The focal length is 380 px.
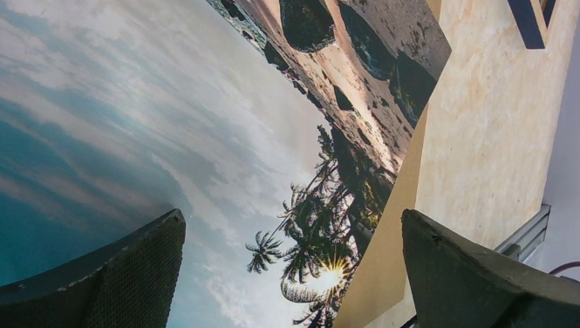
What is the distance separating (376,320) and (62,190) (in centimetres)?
25.1

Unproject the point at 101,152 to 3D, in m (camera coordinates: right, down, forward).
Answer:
(-0.064, -0.004, 0.127)

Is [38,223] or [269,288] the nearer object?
[38,223]

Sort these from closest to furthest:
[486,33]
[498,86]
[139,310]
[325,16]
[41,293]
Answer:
1. [41,293]
2. [139,310]
3. [325,16]
4. [486,33]
5. [498,86]

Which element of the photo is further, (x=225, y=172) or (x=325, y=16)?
(x=325, y=16)

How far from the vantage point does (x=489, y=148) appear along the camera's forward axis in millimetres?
413

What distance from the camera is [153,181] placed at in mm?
142

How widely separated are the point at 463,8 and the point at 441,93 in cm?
7.2

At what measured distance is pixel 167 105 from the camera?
140 millimetres

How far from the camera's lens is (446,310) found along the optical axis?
103mm

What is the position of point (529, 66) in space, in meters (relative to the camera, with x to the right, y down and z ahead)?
(0.295, -0.120, 0.460)

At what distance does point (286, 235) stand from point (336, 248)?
4.8 cm

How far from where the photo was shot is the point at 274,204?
18.9 cm

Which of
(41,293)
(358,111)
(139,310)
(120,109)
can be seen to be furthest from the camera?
(358,111)

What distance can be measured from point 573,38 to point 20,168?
74.8cm

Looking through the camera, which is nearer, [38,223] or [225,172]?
[38,223]

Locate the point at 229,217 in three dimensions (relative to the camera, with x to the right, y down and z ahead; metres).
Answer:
(-0.027, 0.024, 0.171)

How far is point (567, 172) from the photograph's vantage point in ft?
2.248

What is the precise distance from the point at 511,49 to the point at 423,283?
381 mm

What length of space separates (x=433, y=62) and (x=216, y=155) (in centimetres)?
19.6

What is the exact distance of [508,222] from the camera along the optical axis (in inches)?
20.68

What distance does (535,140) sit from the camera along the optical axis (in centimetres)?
54.4

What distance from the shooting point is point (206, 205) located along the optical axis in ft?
0.527
